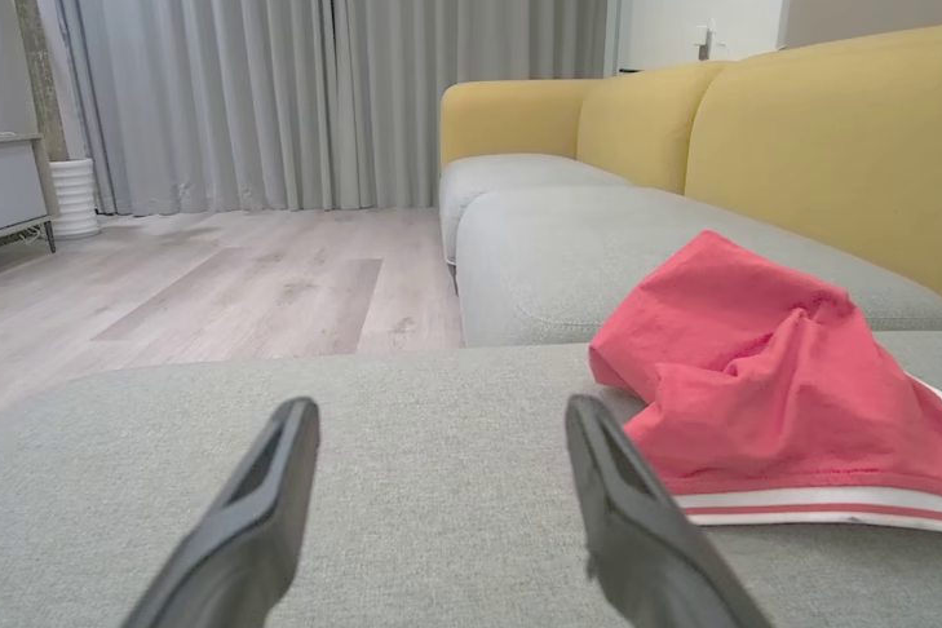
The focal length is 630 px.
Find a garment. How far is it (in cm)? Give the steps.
Pixel: (791, 433)
Edge pixels: (746, 522), (884, 350)
Span in the image = sqrt((884 - 746)^2 + (522 - 350)^2) = 221 px
True span ≈ 10.1 cm
Distance from the camera = focal length * true span / span in the image = 630 * 10.1 / 221 = 28.8 cm
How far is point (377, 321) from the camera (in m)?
1.787
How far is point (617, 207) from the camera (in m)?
1.217
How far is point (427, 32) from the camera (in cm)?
344.7
